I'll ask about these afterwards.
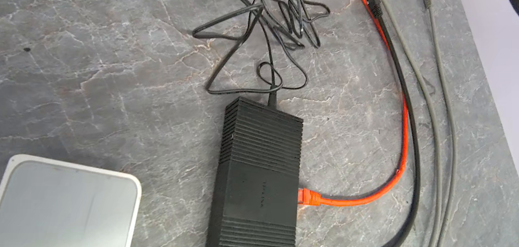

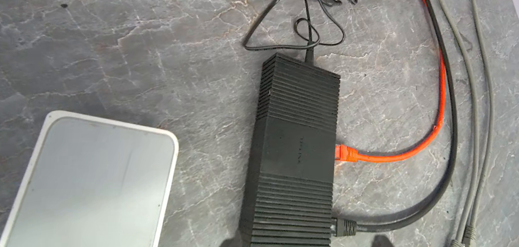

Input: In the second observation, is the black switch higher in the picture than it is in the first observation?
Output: yes
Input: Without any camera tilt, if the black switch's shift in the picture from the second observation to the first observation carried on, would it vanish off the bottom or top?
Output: bottom
